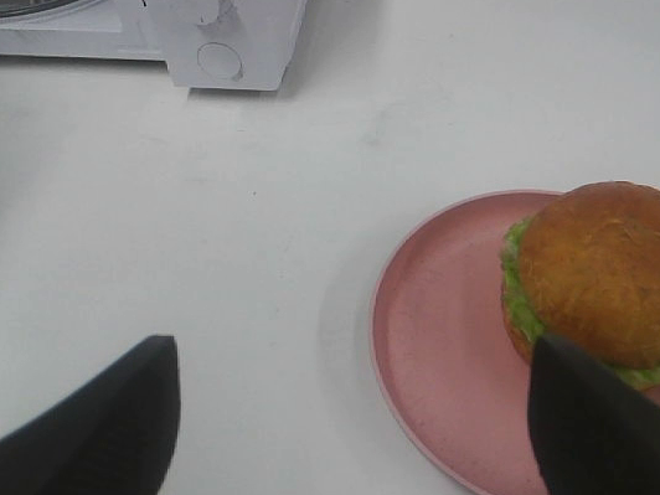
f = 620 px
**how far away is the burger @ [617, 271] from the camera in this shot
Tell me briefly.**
I'd say 30.5 cm.

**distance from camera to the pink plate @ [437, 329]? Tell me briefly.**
Estimated at 38.6 cm.

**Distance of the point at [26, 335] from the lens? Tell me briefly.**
Depth: 41.4 cm.

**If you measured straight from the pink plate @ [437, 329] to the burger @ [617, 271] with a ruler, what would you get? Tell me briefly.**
Somewhere around 11.8 cm.

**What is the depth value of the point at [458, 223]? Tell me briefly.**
Around 41.5 cm.

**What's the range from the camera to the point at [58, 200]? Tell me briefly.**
Roughly 48.2 cm from the viewpoint.

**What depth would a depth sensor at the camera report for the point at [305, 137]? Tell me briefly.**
About 50.3 cm.

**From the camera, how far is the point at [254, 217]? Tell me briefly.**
About 45.7 cm.

